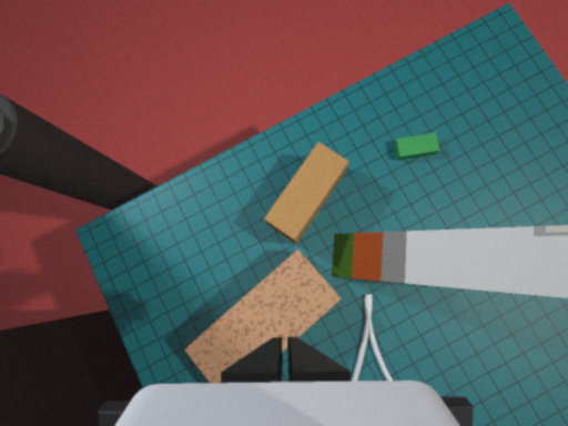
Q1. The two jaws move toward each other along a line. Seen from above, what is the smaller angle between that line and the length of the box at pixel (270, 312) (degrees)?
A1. roughly 40 degrees

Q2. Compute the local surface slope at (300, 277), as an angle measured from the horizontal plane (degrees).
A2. roughly 0 degrees

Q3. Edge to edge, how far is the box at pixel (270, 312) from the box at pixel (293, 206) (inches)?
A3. roughly 0.3 inches

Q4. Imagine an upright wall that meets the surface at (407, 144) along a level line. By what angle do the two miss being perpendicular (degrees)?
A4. roughly 0 degrees

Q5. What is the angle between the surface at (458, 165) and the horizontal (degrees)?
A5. roughly 0 degrees

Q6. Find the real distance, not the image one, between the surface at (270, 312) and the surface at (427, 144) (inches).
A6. roughly 9.6 inches

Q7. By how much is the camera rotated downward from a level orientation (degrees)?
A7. roughly 81 degrees

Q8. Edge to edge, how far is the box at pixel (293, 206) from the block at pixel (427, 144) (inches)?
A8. roughly 2.4 inches

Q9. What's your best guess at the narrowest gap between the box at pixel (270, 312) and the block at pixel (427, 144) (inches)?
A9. roughly 5.9 inches

